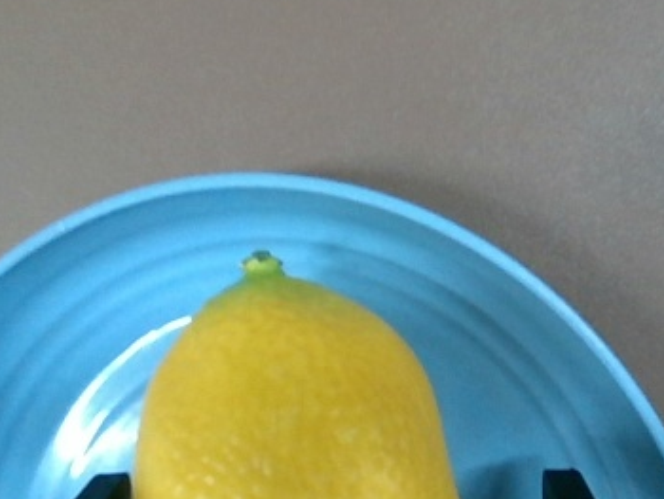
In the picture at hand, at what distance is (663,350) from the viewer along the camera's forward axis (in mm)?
156

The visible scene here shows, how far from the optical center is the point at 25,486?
0.18 m

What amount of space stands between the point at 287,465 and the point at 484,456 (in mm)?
61

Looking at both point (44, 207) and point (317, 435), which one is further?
point (44, 207)

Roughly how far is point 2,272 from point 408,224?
8.9 cm

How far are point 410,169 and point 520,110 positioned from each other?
0.093ft

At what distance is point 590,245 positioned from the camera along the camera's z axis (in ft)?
0.52

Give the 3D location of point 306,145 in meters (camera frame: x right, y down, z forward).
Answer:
(-0.006, -0.025, 0.174)

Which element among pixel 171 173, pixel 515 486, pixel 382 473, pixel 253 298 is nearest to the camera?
pixel 382 473

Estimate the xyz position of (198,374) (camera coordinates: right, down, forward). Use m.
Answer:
(-0.023, 0.022, 0.133)

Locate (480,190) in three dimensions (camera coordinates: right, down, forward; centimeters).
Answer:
(3.4, -1.3, 16.5)

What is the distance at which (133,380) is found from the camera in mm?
178

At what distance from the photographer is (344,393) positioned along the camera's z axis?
12.6 cm

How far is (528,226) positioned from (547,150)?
1.8 cm

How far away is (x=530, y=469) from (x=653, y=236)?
0.06m

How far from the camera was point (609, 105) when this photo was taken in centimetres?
15.8

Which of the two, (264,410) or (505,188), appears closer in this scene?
(264,410)

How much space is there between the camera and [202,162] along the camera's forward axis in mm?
180

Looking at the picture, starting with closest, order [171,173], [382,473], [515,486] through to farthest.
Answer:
[382,473]
[515,486]
[171,173]

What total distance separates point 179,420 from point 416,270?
0.202 ft

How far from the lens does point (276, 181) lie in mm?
160

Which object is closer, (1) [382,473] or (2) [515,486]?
(1) [382,473]

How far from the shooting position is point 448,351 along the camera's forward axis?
0.16 meters
